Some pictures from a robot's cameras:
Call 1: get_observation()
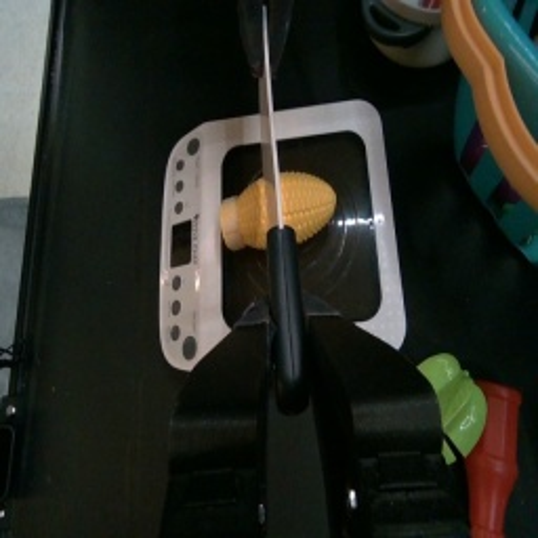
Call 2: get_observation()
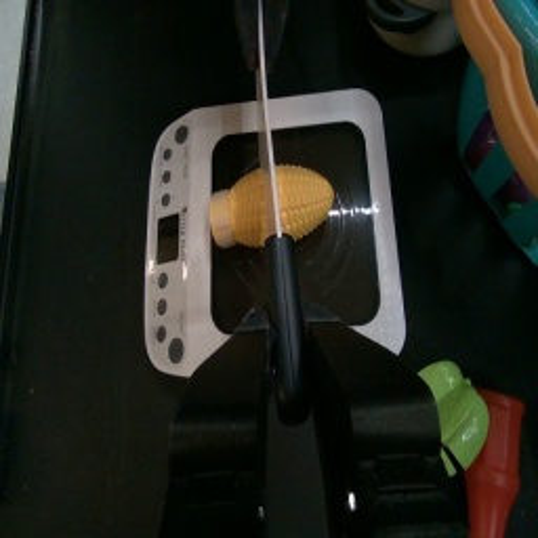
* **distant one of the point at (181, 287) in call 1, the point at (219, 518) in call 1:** The point at (181, 287) in call 1.
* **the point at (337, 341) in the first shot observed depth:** 4.0 inches.
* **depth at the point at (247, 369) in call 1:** 3.4 inches.
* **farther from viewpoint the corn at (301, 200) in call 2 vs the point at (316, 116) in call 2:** The point at (316, 116) in call 2.
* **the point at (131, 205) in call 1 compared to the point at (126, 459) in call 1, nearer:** The point at (126, 459) in call 1.
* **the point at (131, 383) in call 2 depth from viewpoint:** 9.7 inches.
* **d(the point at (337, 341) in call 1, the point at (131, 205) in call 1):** 10.1 inches.
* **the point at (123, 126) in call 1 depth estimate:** 12.8 inches.
